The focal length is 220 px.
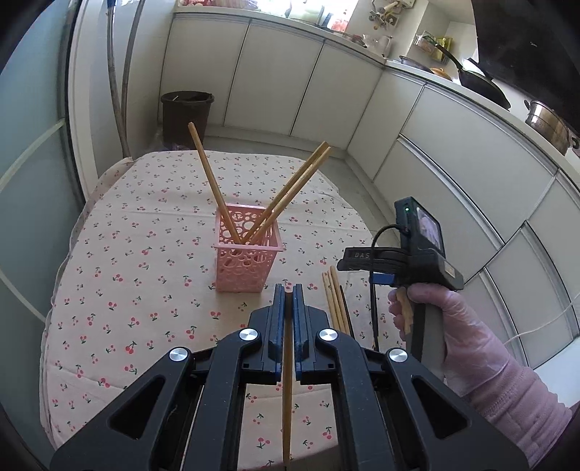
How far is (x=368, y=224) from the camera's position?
1.008 m

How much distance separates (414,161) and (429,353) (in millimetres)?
930

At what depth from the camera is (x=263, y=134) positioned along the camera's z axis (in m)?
1.218

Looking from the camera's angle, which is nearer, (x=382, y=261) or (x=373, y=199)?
(x=382, y=261)

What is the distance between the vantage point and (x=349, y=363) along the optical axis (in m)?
0.063

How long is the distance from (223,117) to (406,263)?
1218 mm

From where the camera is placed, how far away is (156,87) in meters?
0.785

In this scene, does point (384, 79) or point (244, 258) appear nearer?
point (244, 258)

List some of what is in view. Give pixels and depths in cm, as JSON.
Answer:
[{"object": "tablecloth", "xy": [144, 253], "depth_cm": 29.2}, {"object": "cabinets", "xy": [452, 152], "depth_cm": 65.1}]

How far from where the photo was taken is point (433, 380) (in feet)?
0.155

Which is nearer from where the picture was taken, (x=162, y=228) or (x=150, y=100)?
(x=162, y=228)

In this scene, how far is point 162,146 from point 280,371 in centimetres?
106.9

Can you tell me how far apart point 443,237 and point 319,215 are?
1.886ft

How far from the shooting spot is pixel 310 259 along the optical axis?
1.283 ft

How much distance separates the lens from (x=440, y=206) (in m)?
0.725

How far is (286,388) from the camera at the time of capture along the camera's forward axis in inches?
4.11

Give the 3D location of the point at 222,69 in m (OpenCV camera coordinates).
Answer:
(-0.346, -0.852, 0.862)

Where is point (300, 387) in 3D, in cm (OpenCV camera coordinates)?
(1.3, 18.9, 23.3)
